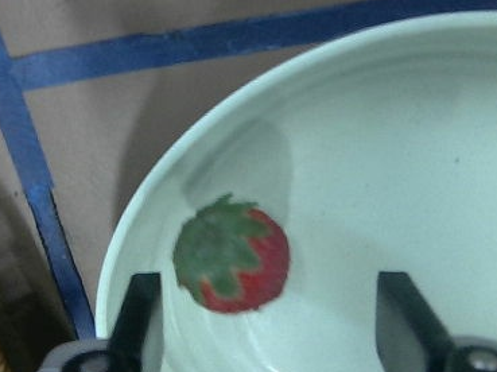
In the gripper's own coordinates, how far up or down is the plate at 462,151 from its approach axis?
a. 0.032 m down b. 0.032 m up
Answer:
b. 0.032 m up
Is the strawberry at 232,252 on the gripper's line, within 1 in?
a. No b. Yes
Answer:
b. Yes
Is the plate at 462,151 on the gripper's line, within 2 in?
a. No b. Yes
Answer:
a. No
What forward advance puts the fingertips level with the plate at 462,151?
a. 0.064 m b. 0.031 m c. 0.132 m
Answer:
b. 0.031 m
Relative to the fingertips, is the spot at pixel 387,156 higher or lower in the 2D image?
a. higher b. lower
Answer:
a. higher
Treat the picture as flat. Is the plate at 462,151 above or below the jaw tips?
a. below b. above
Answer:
b. above
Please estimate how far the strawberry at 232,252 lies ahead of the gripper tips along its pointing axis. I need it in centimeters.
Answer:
1.1 cm
